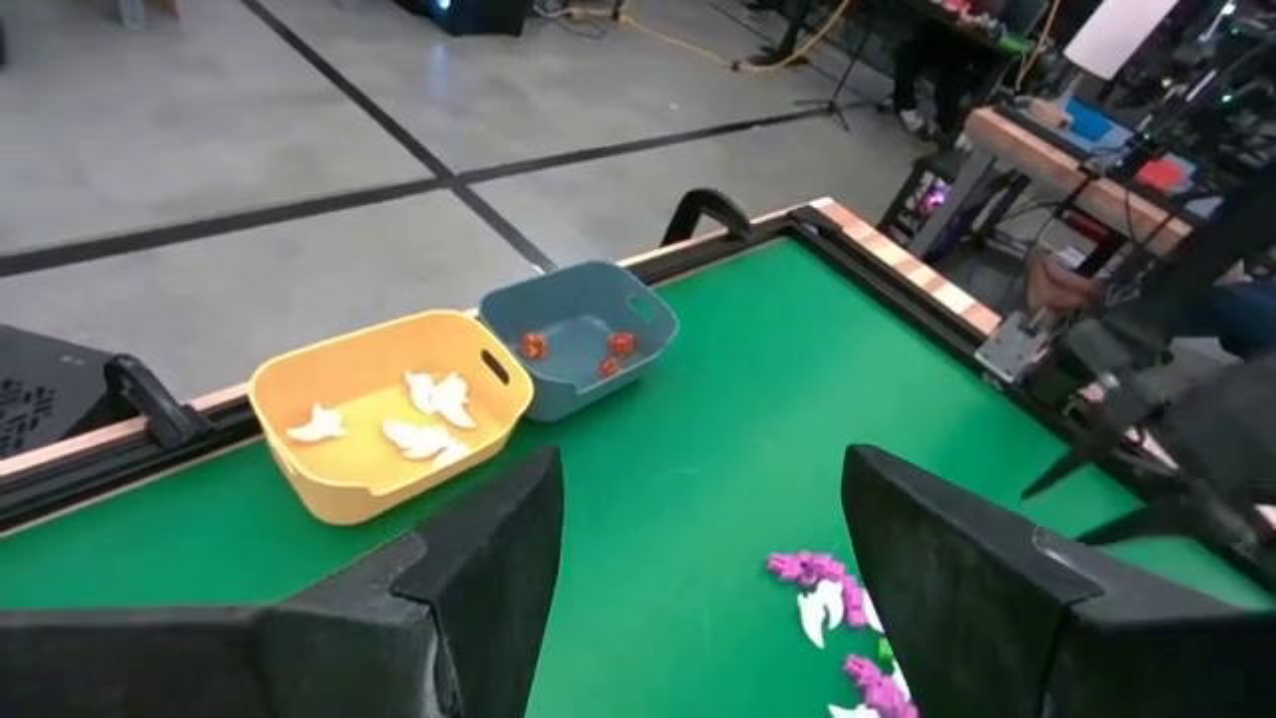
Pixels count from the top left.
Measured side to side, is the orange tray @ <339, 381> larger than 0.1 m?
yes
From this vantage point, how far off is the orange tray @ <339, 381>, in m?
It's 0.412 m away.
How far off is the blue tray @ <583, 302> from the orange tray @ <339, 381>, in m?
roughly 0.215 m
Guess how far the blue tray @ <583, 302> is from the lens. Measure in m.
It's roughly 0.559 m from the lens.
